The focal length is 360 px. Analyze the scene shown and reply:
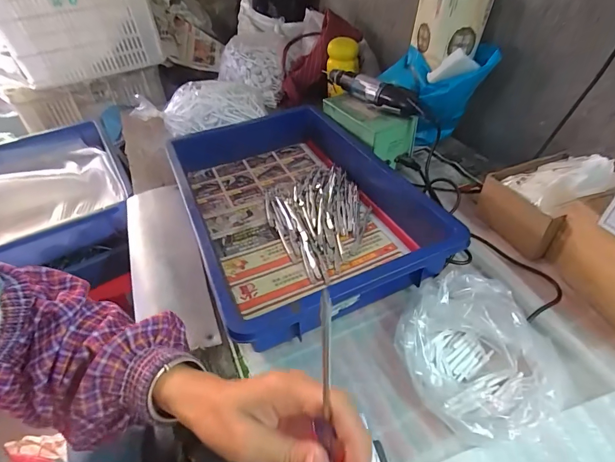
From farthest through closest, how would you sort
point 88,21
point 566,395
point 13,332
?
1. point 88,21
2. point 566,395
3. point 13,332

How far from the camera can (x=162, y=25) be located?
1321 millimetres

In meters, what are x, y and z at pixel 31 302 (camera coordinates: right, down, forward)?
(-0.238, 0.061, 0.307)

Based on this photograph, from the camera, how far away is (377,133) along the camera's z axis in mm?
558

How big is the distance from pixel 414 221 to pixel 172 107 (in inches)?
21.29

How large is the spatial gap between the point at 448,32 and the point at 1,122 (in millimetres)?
1728

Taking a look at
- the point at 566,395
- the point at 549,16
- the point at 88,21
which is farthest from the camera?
the point at 88,21

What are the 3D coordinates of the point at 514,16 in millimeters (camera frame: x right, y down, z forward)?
(329, -341, 560)

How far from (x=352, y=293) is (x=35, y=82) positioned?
3.845ft

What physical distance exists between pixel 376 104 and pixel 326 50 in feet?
0.974

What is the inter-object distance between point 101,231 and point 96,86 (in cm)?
70.6

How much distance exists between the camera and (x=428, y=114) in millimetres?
589

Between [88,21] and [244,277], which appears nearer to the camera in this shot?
[244,277]

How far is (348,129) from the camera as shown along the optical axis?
0.615 meters

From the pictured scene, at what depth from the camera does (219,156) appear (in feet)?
2.192

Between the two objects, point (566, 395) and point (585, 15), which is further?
point (585, 15)

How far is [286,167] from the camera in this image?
2.166 ft

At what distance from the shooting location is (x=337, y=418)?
0.206 meters

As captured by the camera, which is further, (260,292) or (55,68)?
(55,68)

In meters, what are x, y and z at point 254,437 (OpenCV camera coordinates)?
(-0.032, 0.126, 0.217)

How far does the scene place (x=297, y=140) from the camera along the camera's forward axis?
27.24 inches

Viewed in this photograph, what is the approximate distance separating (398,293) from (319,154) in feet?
1.125

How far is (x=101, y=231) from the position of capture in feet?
2.128
